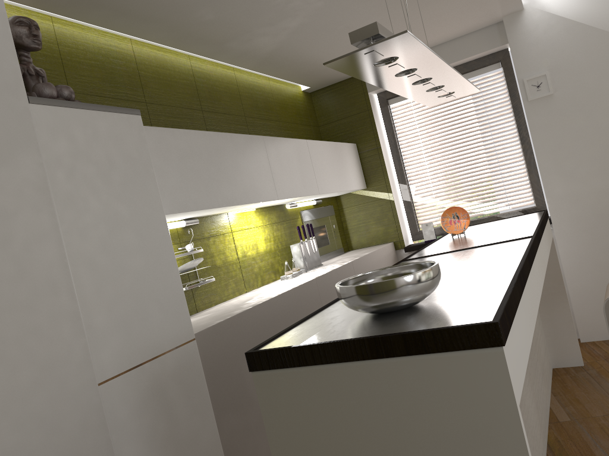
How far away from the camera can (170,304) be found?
2.19 metres

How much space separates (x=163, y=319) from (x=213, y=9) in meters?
1.68

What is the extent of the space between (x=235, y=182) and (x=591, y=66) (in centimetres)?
288

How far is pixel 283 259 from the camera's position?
400 centimetres

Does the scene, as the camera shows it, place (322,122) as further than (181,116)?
Yes

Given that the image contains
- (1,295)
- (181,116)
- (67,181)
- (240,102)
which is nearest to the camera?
(1,295)

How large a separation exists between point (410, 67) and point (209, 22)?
130 cm

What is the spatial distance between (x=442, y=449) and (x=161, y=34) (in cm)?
263

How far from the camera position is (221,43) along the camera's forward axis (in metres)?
3.31

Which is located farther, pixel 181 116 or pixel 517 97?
pixel 517 97

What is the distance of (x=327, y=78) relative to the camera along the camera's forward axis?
4.75m

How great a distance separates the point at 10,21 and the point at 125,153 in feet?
2.37

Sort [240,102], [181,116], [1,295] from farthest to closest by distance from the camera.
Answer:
1. [240,102]
2. [181,116]
3. [1,295]

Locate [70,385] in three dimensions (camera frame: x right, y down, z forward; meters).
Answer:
(-0.76, 0.51, 1.71)

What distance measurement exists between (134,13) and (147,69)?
0.48 meters

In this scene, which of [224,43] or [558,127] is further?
[558,127]

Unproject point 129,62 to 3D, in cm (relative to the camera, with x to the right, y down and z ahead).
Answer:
(-98, -94, 297)

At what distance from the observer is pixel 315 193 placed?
3.95m

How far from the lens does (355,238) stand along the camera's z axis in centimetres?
508

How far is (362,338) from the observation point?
1.26 m

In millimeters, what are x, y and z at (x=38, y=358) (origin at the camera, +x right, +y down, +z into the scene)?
(-826, 405, 1637)

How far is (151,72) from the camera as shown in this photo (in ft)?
10.2

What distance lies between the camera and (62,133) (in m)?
1.90
